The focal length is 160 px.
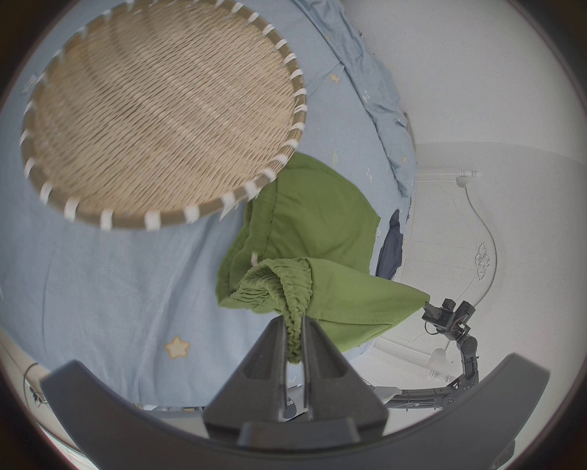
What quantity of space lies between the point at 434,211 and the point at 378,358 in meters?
1.063

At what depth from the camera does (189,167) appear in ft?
0.456

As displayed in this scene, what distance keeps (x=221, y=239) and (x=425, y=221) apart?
4.198 ft

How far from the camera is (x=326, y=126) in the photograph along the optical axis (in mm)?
296

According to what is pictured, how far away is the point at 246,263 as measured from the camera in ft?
0.601

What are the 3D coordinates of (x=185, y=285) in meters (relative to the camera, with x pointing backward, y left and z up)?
(-0.157, 0.126, -0.058)

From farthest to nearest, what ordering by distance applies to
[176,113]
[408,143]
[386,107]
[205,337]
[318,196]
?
[408,143]
[386,107]
[318,196]
[205,337]
[176,113]

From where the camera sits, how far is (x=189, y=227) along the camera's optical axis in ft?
0.511

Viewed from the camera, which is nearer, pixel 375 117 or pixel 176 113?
pixel 176 113

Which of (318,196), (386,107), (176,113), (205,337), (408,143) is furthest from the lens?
(408,143)

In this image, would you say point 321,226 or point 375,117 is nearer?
point 321,226

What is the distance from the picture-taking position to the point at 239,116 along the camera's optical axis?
0.552 ft

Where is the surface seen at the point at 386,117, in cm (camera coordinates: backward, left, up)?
(-46.3, -35.7, 44.8)

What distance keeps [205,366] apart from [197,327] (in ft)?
0.248

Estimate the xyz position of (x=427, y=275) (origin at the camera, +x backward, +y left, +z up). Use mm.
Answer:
(-789, -839, -249)

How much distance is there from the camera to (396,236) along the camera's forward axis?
2.294 ft

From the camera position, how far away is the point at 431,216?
91.1cm

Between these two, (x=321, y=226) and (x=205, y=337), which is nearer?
(x=205, y=337)

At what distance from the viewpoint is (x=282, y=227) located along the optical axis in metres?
0.215

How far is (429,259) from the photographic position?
82.0 cm

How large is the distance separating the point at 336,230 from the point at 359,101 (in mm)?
462

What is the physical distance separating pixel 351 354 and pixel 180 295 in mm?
759

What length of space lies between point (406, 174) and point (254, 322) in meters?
0.914
